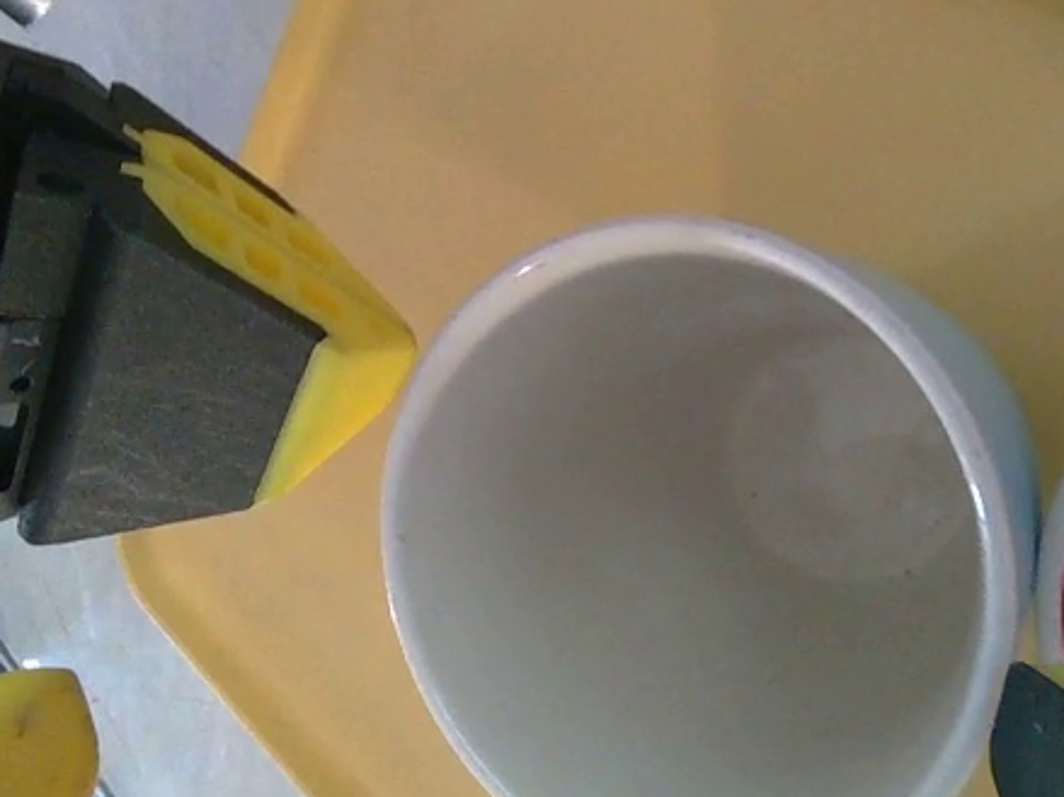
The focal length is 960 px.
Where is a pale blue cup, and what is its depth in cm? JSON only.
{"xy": [711, 480], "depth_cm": 20.6}
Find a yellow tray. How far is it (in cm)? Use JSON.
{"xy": [570, 20], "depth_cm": 23.7}
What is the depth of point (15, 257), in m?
0.13
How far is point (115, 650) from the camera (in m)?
0.35
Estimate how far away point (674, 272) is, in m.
0.13
